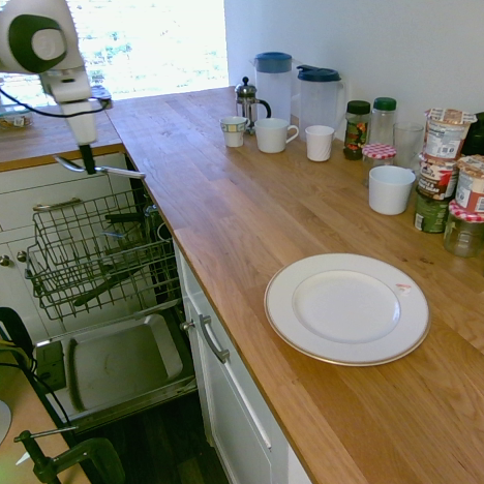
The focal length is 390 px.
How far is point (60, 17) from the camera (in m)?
0.67
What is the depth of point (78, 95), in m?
0.70
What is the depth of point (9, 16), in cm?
59.6
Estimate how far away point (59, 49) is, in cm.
66.1
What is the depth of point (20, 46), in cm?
60.3
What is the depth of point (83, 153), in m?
0.82
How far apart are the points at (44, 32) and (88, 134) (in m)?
0.17
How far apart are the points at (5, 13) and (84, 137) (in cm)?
21.0
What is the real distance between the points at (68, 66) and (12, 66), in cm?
10.5
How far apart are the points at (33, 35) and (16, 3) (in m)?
0.06
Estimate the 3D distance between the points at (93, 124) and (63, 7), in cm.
19.5
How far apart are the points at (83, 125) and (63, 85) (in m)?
0.07
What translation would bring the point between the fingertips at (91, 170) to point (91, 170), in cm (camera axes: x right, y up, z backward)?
0.5, -0.2, 1.0
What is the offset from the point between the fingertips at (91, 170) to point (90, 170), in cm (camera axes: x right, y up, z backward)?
0.3, -0.2, 1.1
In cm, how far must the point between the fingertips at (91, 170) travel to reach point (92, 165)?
1.8
